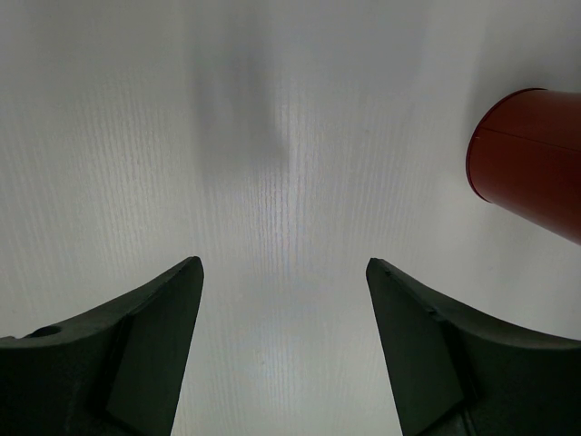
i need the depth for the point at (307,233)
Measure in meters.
0.251 meters.
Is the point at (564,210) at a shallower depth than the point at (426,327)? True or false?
False.
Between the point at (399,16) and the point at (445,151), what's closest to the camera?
The point at (399,16).
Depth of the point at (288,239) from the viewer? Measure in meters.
0.250 meters.
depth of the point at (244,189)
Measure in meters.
0.228 meters.
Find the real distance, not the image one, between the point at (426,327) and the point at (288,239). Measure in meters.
0.165 meters.
